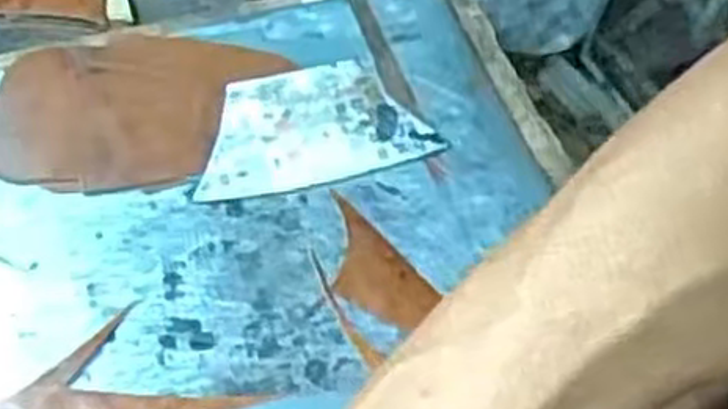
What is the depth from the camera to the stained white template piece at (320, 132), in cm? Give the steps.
Edges: (192, 194), (447, 144)
Actual size across the view: about 13.1 cm
Size in the image = sqrt((447 - 192)^2 + (194 - 144)^2) = 260 px
Focal length: about 1110 px
Distance = focal length * actual size / size in the image = 1110 * 13.1 / 260 = 55.9 cm
